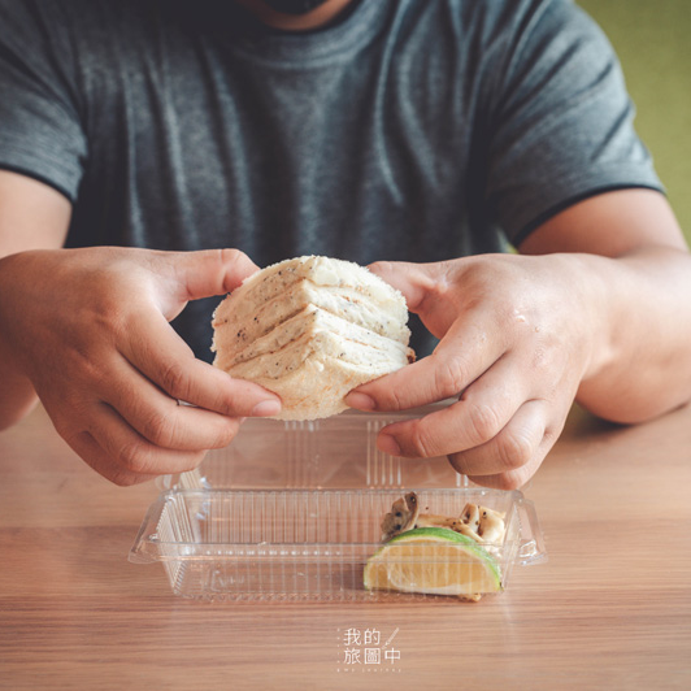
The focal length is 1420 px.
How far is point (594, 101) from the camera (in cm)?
99.5
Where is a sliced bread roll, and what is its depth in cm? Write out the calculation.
Position in the image: (311, 331)
Edges: (214, 339), (407, 326)
Span in the image = √((407 − 214)² + (339 − 326)²) = 193 px
Actual span ≈ 8.7 cm
Distance from the camera = focal length × actual span ÷ span in the image = 1420 × 8.7 ÷ 193 = 64.0 cm
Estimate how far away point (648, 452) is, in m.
0.798
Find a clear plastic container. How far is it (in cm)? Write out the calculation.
Position in the image: (309, 513)
Edges: (142, 525), (524, 498)
Span in the image = √((524 − 142)² + (525 − 498)²) = 383 px
Actual span ≈ 18.5 cm
Distance from the camera = focal length × actual span ÷ span in the image = 1420 × 18.5 ÷ 383 = 68.6 cm
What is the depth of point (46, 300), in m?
0.674
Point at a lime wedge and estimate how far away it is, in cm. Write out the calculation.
Position in the image: (433, 565)
Edges: (369, 561), (499, 570)
Span in the image = √((499 − 369)² + (570 − 561)²) = 130 px
Actual span ≈ 5.8 cm
Distance from the camera = focal length × actual span ÷ span in the image = 1420 × 5.8 ÷ 130 = 63.4 cm
